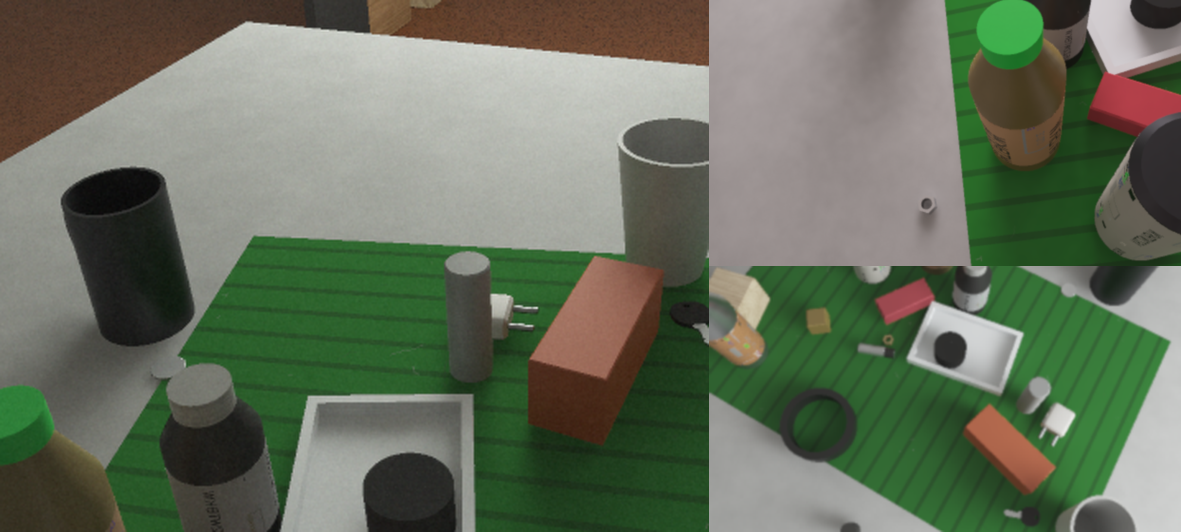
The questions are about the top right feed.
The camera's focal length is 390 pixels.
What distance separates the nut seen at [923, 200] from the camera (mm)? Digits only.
310
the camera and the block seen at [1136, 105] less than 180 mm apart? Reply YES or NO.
NO
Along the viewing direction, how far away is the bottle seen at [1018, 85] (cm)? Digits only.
19.4
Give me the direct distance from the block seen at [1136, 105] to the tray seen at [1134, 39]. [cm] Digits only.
7.1
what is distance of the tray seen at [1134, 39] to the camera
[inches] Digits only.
12.4
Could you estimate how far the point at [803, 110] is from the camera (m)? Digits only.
0.372
